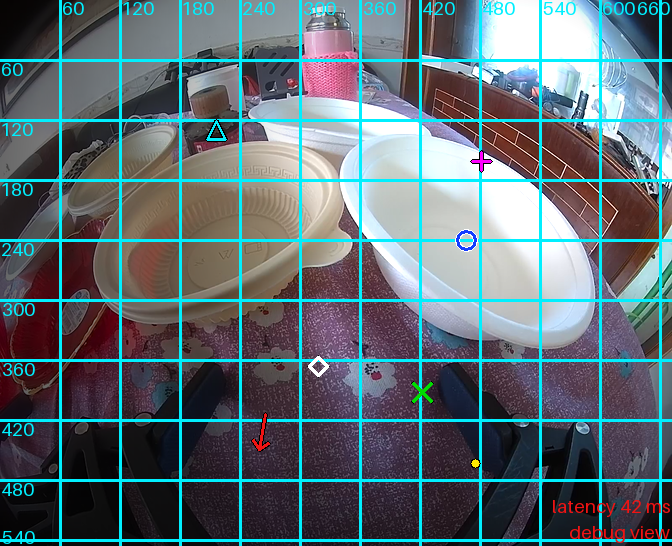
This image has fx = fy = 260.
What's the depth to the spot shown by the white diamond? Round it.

11 centimetres

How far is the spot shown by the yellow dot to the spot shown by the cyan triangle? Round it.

24 centimetres

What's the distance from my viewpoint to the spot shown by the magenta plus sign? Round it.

14 centimetres

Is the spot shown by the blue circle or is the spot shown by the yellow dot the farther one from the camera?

The spot shown by the blue circle

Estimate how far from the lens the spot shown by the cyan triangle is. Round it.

13 centimetres

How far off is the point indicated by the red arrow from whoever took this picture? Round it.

9 centimetres

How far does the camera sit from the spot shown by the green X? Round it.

10 centimetres

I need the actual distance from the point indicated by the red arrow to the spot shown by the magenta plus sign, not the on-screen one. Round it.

21 centimetres

